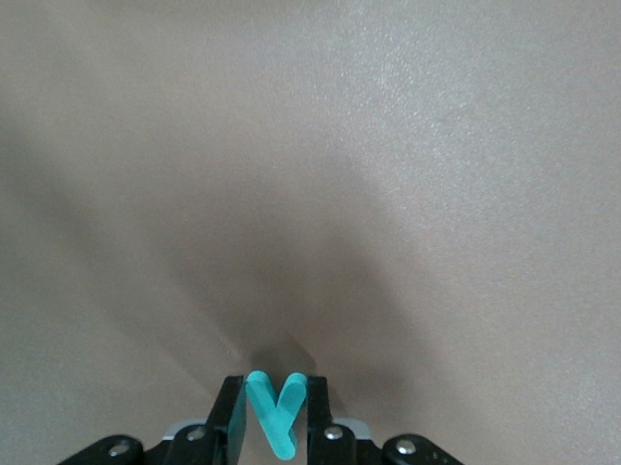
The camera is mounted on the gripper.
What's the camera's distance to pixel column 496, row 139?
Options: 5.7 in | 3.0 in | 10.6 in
5.7 in
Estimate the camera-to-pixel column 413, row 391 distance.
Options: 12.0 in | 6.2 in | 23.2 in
6.2 in
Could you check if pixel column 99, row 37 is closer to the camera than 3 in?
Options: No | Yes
No
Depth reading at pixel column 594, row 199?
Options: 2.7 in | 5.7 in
5.7 in
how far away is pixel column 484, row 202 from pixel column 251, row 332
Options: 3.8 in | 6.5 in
3.8 in
